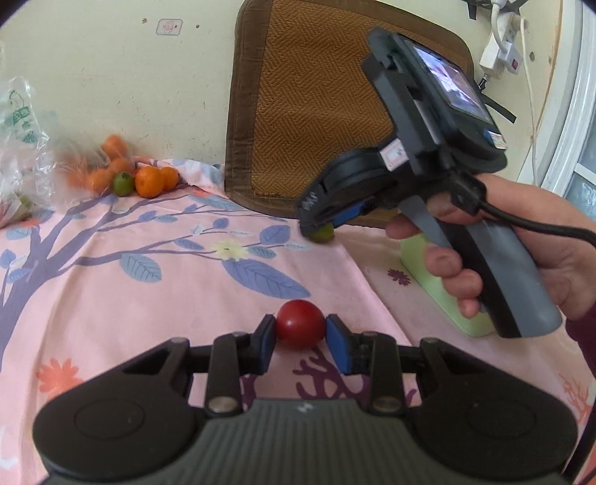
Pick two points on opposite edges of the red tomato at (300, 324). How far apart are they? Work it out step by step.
Real span ≈ 2.7 cm
Endpoints: (300, 299), (300, 349)
Apparent span = 349 - 299 = 50 px
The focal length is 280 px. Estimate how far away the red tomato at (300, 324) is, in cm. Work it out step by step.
Distance from the camera = focal length × real span / apparent span = 280 × 2.7 / 50 = 15.1 cm
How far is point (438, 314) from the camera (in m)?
0.226
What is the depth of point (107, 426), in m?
0.041
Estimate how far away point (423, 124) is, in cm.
11.0
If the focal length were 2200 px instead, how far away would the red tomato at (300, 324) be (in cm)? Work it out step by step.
Distance from the camera = focal length × real span / apparent span = 2200 × 2.7 / 50 = 118.8 cm
